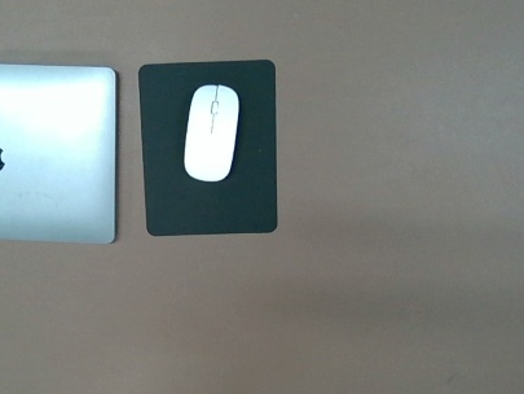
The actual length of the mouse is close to 11.2 centimetres.
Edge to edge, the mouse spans 6.0 centimetres.
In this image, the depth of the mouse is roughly 58.8 centimetres.
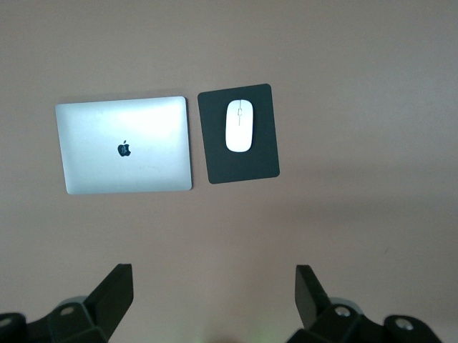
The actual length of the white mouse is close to 11.3 centimetres.
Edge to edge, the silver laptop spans 20.8 centimetres.
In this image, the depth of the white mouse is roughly 60.1 centimetres.
